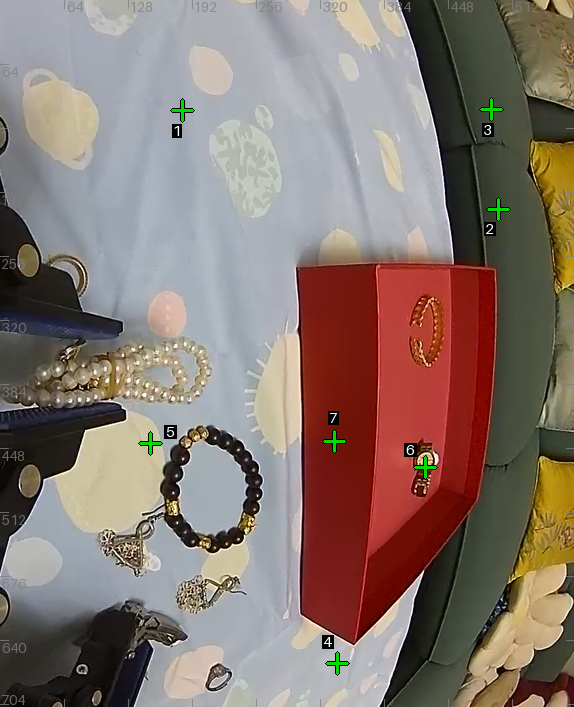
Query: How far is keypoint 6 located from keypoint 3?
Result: My estimate is 79.9 centimeters.
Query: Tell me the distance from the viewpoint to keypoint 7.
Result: Somewhere near 22.0 centimeters.
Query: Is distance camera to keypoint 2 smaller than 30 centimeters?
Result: no
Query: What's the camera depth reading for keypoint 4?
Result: 33.0 centimeters or so.
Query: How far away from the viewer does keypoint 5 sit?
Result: 16.6 centimeters.
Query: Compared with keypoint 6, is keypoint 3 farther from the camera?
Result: yes
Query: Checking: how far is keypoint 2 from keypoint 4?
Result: 83.0 centimeters
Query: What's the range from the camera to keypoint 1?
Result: 16.3 centimeters.
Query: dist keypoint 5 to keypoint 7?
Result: Around 9.9 centimeters.
